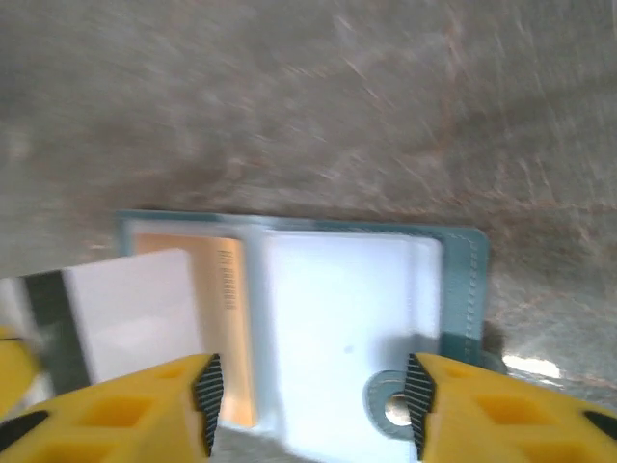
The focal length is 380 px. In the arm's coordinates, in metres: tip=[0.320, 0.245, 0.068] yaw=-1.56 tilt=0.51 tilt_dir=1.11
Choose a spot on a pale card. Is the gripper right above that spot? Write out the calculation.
Pale card: pixel (130, 304)
Where the gripper would land: (368, 305)
Error right in the picture ≈ -0.074 m
Error up in the picture ≈ 0.000 m
Picture right, in the arm's axes = (cos(yaw), sin(yaw)) = (cos(-1.56), sin(-1.56)) = (0.011, -1.000)
Picture up, in the arm's axes = (-sin(yaw), cos(yaw)) = (1.000, 0.011)
Move = error right × picture right + error up × picture up = -0.074 × (0.011, -1.000) + 0.000 × (1.000, 0.011) = (-0.001, 0.074) m
New position = tip + move = (0.320, 0.245) + (-0.001, 0.074) = (0.319, 0.319) m
Distance to move = √((-0.001)² + 0.074²) = 0.074 m
Lined up (within 0.02 m)? 0.074 ≥ 0.02, so no
